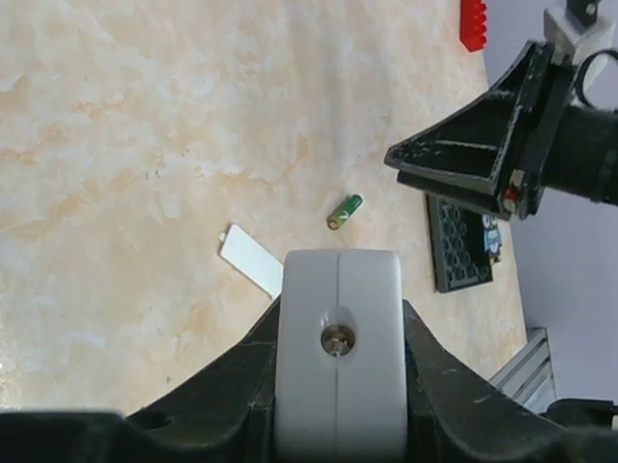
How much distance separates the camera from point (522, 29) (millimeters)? 799 mm.
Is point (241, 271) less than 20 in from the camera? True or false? True.
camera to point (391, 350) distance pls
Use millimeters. 90 mm.
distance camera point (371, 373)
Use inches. 3.5 in.
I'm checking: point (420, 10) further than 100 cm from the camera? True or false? False.
